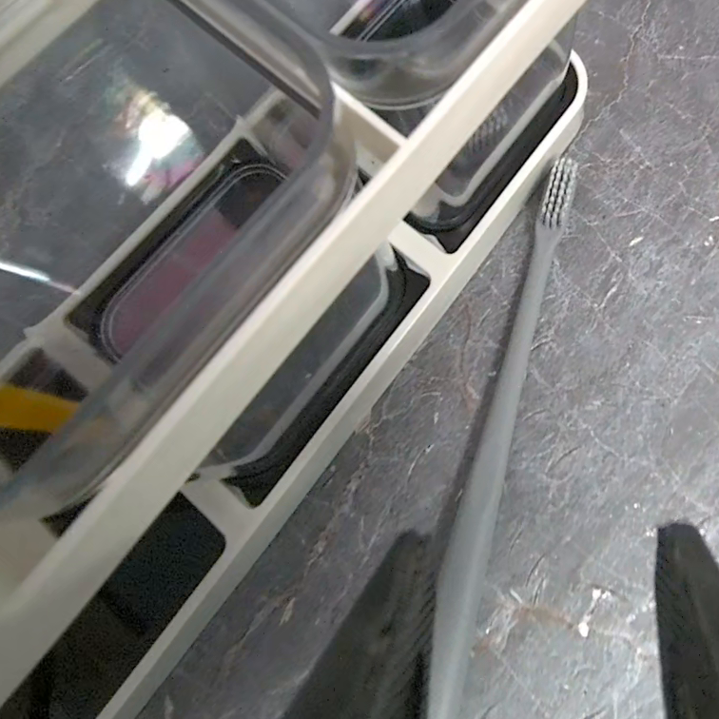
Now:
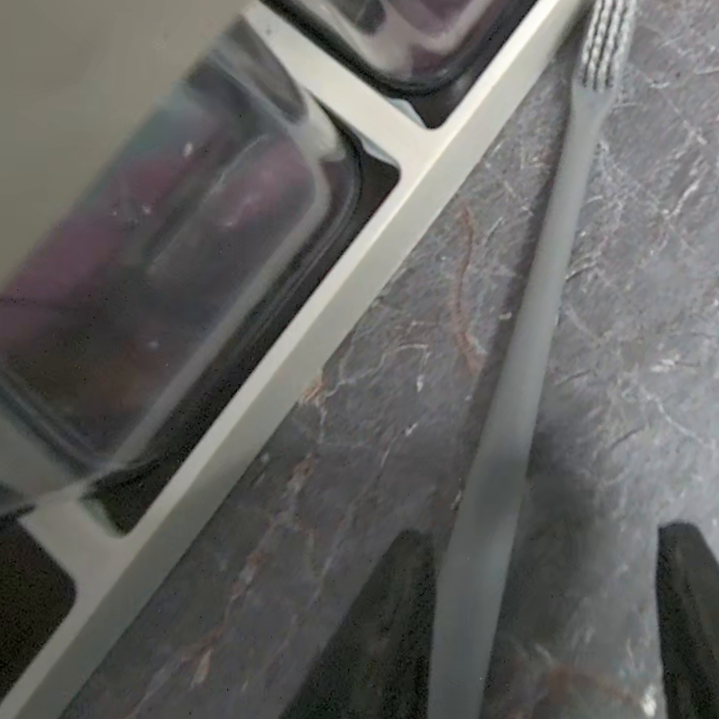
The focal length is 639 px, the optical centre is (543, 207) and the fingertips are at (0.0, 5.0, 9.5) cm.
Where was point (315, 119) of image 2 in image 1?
[385, 250]
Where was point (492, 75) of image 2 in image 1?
[487, 220]
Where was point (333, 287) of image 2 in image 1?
[384, 356]
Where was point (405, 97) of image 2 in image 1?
[433, 233]
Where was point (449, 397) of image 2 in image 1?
[454, 427]
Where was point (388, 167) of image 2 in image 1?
[422, 277]
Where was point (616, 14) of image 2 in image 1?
[563, 183]
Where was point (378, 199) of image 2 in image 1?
[415, 297]
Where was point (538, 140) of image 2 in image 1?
[514, 258]
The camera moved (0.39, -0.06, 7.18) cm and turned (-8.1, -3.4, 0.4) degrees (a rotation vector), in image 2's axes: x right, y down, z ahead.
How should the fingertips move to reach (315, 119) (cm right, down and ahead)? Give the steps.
In image 1: (385, 250)
Lens distortion: small
Corrected for the turn = (385, 250) rotated by (8.1, 3.4, -0.4) degrees = (425, 160)
Disparity in x = 425 − 315 = 110 px
Pixels from centre = 425 − 543 = -118 px
Depth = (focal length × move right − pixels from centre × move ahead) / disparity = (639 × 0.39 − (-118) × 7.18) / 110 = (249.21 − (-847.24)) / 110 = 1096.45 / 110 = 10.0 cm
Right of the camera = (x − centre x) × depth / focal length = (315 − 543) × 10.0 / 639 = -3.6 cm
Down from the camera = (y − centre y) × depth / focal length = (119 − 207) × 10.0 / 639 = -1.4 cm
From the fingertips = (right, down, depth) − fingertips = (-3.6, -1.4, 10.0) − (0.0, 5.0, 9.5) = (-3.6, -6.4, 0.5) cm
Between the fingers? no
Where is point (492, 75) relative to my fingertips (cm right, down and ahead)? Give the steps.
In image 1: (487, 220)
Lens distortion: small, but non-square pixels can throw off triangulation
Depth ≈ 11.5 cm
Right of the camera ≈ -0.9 cm
Down from the camera ≈ -2.2 cm
From the fingertips = (right, down, depth) − fingertips = (-0.9, -2.2, 11.5) − (0.0, 5.0, 9.5) = (-0.9, -7.2, 2.0) cm
Between the fingers? no
